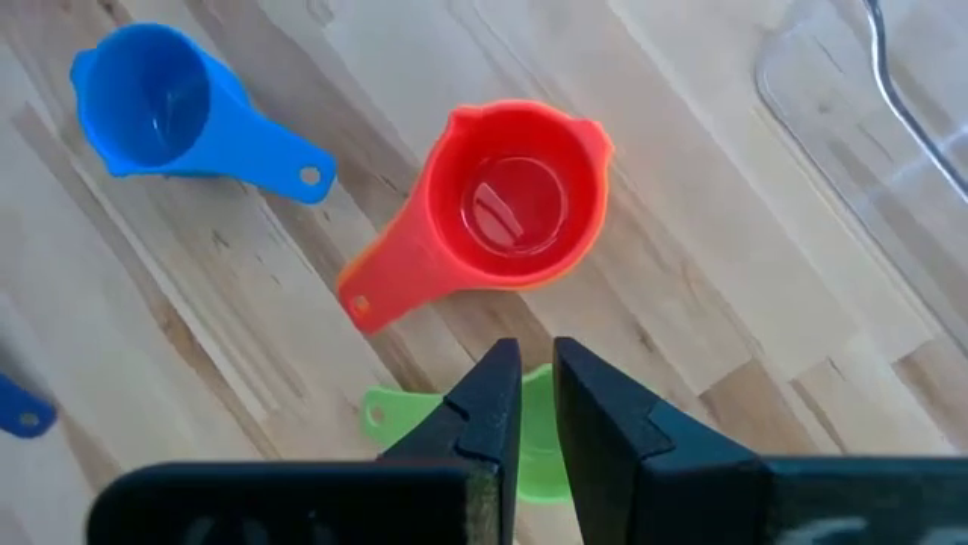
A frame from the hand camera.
Prompt: How far is the small red plastic measuring cup from where the fingertips are?
Response: 0.166 metres

